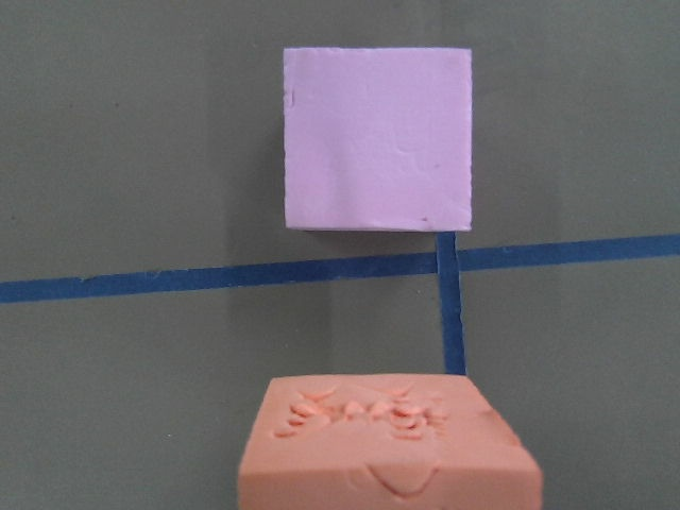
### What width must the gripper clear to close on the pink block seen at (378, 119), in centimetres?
Looks like 6.1 cm.

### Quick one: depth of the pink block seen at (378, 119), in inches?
6.4 in from the camera.

